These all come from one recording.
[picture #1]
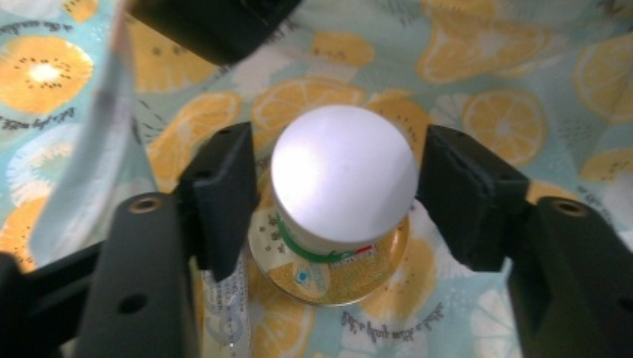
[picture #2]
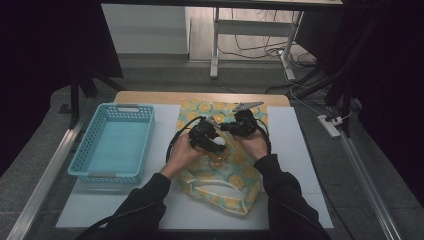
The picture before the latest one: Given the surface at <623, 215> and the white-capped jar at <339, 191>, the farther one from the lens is the surface at <623, 215>.
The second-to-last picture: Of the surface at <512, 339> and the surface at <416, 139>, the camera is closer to the surface at <512, 339>.
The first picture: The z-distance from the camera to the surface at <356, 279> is 13.1 centimeters.
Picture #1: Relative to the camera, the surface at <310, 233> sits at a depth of 8.3 centimeters.
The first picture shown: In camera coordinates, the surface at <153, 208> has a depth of 7.5 centimeters.
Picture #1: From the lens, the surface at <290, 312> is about 14.6 centimeters away.
